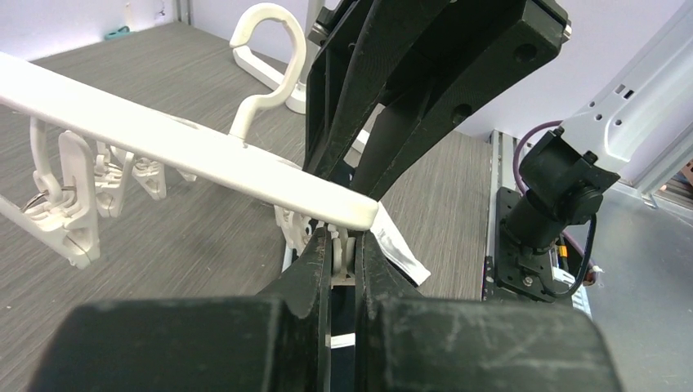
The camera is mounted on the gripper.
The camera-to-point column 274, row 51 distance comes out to 75.7 cm.
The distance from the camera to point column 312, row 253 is 11.2 cm.
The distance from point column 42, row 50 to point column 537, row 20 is 70.9 cm.
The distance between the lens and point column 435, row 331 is 3.2 cm.
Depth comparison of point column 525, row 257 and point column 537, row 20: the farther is point column 525, row 257.
